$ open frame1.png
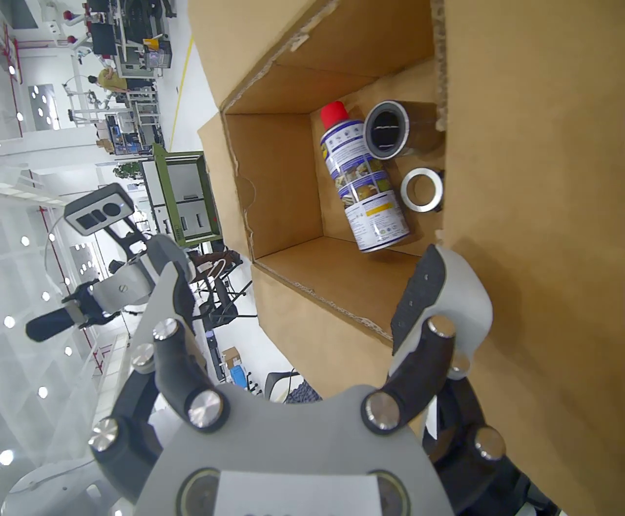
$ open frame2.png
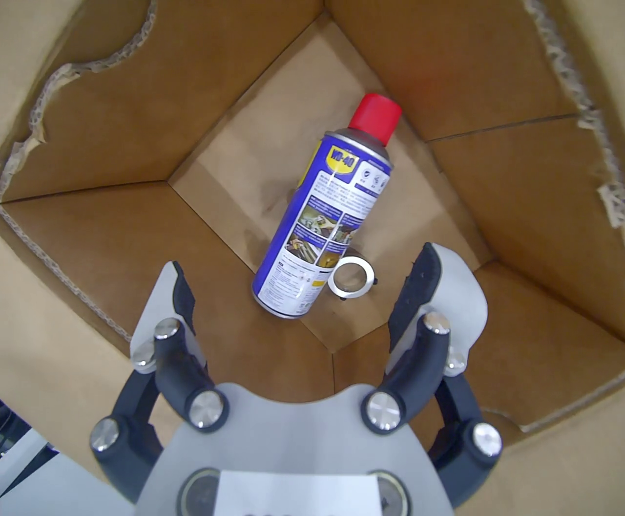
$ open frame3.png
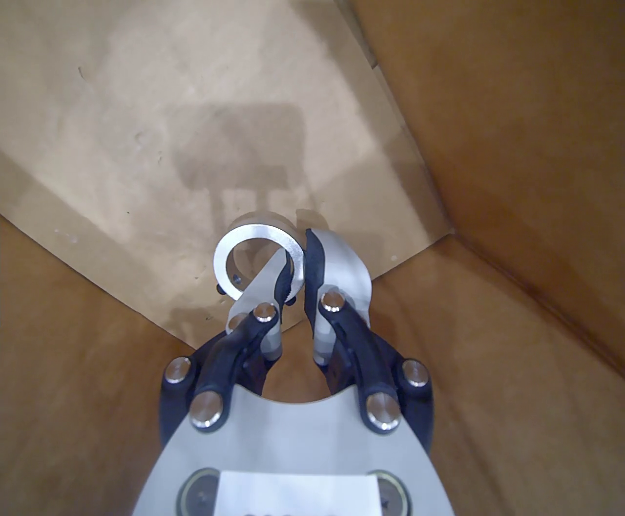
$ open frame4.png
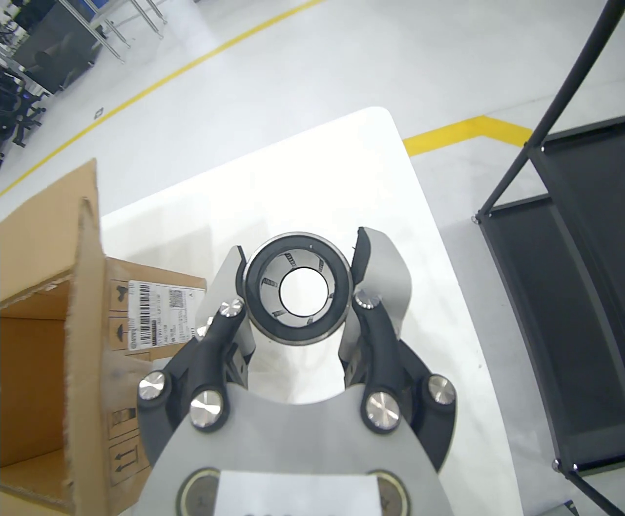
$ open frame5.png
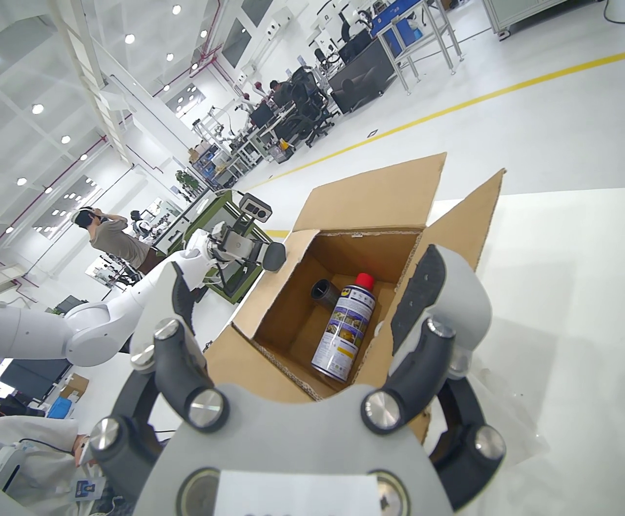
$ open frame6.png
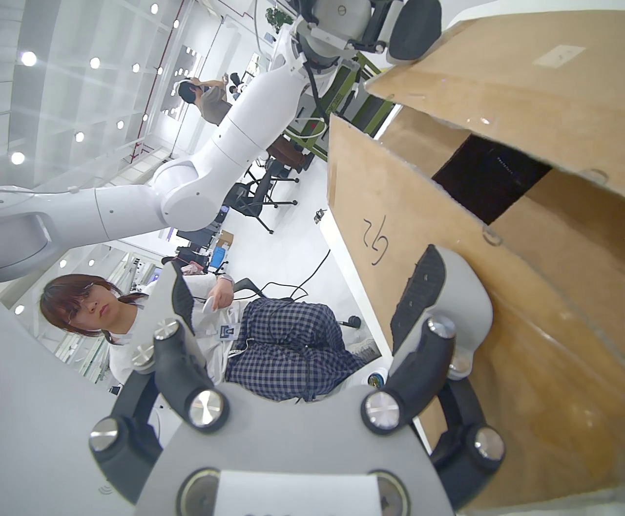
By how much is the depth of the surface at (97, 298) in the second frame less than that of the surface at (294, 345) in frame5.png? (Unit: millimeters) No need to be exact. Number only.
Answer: 405
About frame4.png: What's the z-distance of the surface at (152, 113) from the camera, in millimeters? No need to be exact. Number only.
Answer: 1784
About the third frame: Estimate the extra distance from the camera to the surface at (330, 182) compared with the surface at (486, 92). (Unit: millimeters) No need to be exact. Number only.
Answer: 71
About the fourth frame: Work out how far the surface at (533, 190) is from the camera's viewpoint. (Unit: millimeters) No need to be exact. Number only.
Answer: 855
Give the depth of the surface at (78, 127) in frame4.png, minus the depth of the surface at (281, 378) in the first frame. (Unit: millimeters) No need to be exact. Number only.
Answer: 1033
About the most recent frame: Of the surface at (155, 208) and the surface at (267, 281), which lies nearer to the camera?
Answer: surface at (155, 208)
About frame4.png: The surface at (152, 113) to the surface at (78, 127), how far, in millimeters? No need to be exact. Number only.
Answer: 1047
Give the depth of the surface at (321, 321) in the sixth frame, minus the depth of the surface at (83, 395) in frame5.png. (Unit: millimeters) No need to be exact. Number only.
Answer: -2149
